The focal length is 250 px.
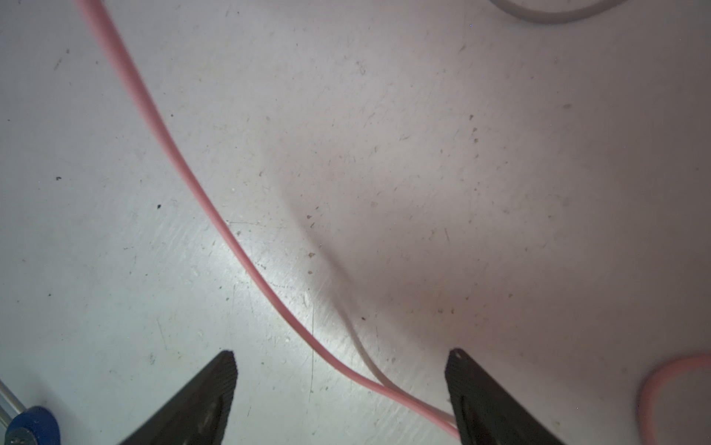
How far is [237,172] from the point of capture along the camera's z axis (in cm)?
15.1

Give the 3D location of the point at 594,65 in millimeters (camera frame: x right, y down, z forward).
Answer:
(120, -69, 118)

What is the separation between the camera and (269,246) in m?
0.148

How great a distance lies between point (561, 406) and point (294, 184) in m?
0.174

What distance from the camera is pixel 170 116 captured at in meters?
0.158

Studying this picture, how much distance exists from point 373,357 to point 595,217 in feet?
0.421

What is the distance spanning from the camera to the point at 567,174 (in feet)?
0.396

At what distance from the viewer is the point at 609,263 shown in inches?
4.67

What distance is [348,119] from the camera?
13.8 centimetres

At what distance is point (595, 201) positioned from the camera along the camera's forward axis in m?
0.119

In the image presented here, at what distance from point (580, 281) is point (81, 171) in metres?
0.305

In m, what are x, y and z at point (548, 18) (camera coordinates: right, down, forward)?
(0.100, -0.091, 0.120)

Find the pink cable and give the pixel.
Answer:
(215, 215)

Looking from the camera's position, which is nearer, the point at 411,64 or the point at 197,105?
the point at 411,64

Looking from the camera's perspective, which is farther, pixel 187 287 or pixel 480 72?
pixel 187 287

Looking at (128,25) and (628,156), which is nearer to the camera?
(628,156)

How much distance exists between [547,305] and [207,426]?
15.2 centimetres

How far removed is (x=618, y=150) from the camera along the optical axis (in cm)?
11.7
